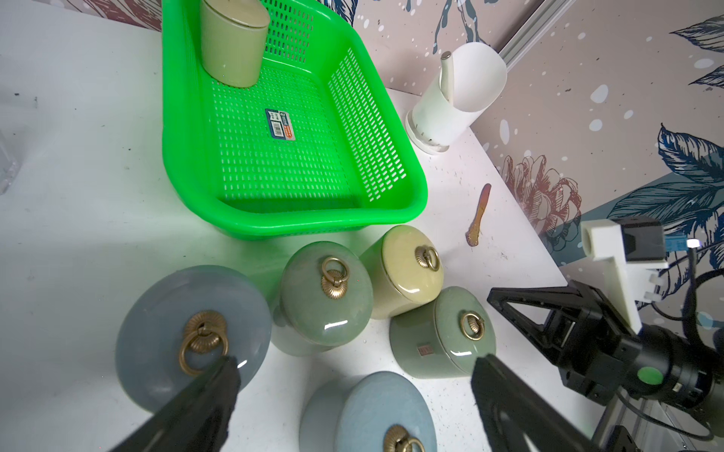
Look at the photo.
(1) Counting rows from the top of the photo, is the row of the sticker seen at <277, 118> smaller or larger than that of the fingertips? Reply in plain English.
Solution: The row number is smaller for the sticker seen at <277, 118>.
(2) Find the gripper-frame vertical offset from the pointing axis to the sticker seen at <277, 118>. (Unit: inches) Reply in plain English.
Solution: It's 2 inches up.
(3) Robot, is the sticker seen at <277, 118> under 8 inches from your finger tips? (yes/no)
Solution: no
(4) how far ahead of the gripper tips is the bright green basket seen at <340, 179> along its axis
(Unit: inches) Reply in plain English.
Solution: It's 12 inches.
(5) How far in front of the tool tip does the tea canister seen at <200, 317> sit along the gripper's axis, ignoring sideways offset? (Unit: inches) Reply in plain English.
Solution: It's 2 inches.
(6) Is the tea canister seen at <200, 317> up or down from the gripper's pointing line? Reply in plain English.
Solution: Move down.
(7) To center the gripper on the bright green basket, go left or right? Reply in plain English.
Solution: I'm going with left.
